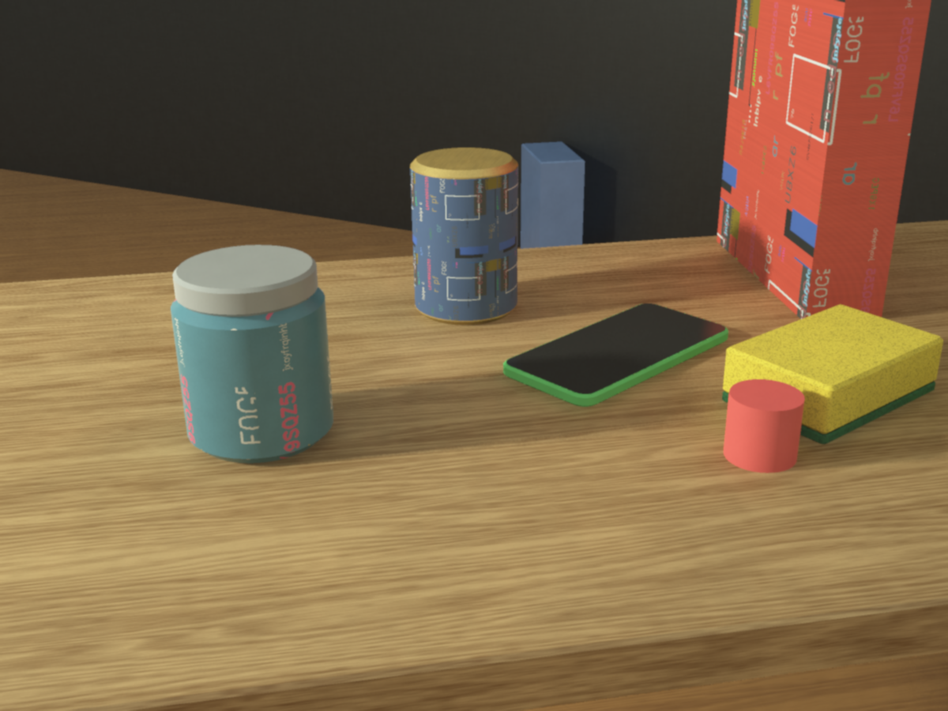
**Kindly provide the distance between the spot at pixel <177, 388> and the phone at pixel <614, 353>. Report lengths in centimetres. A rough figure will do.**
27

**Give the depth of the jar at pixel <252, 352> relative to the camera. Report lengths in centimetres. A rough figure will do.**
53

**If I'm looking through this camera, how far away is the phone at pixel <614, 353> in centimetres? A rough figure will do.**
67

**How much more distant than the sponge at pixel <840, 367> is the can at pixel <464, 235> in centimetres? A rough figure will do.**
12

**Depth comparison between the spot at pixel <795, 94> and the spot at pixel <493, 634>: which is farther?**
spot at pixel <795, 94>

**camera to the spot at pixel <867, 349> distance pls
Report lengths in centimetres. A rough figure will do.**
61

